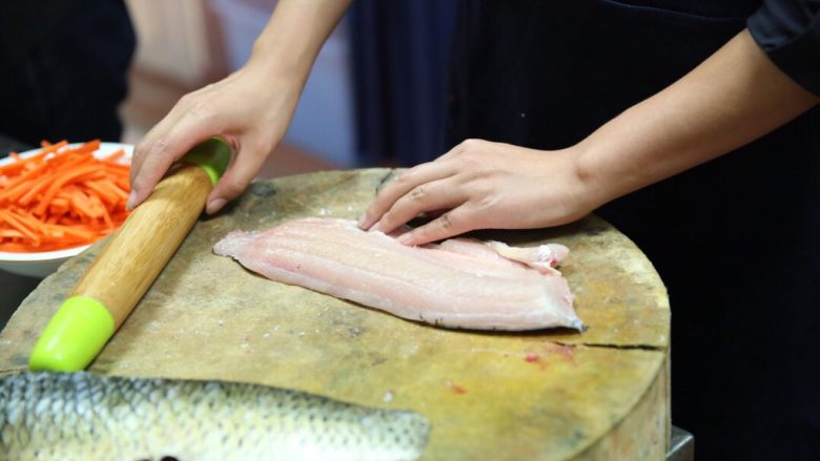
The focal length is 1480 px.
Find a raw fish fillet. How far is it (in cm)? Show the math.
Location: (415, 275)
Endpoints: (217, 244), (570, 300)
Span in pixels = √((570 − 217)² + (300 − 244)²) = 357 px
Physical span ≈ 25.0 cm
Distance = focal length × physical span ÷ span in pixels = 1480 × 25.0 ÷ 357 = 103.6 cm
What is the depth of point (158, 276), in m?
1.07
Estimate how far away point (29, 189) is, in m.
1.22
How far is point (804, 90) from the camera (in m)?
0.97
